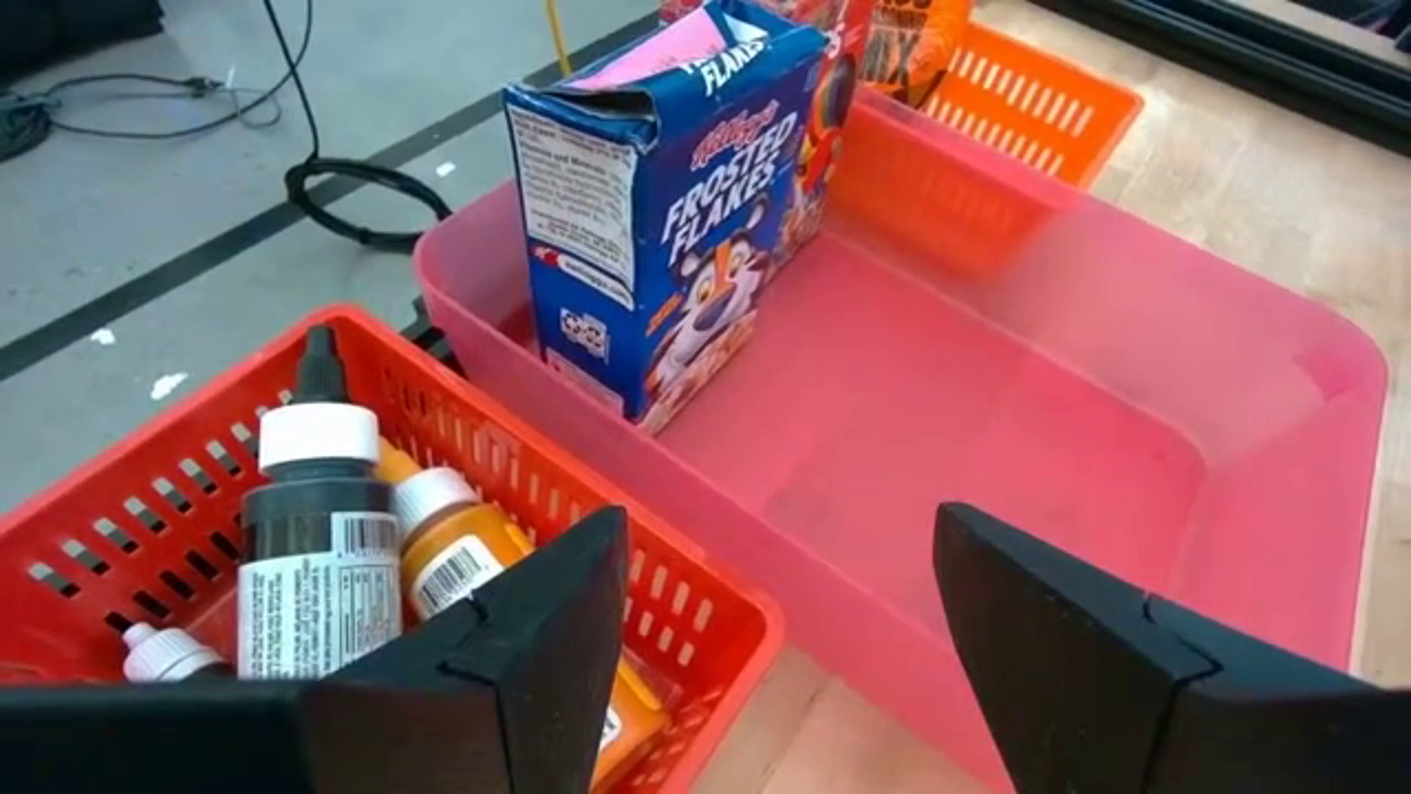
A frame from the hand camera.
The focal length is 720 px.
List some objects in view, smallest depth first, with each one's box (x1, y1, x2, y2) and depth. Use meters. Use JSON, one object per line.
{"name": "black paint bottle", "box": [238, 326, 401, 679], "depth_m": 0.160}
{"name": "blue cereal box", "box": [505, 0, 827, 432], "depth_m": 0.161}
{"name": "small white-capped bottle", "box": [123, 622, 236, 684], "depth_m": 0.175}
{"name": "red plastic basket", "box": [0, 307, 783, 792], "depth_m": 0.177}
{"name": "orange paint bottle", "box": [375, 439, 668, 792], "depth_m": 0.185}
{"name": "red snack box", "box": [661, 0, 875, 273], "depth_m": 0.287}
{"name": "pink plastic bin", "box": [417, 93, 1387, 787], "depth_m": 0.304}
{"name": "orange plastic basket", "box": [922, 22, 1142, 187], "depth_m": 0.341}
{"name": "black cable", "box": [262, 0, 452, 254], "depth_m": 1.245}

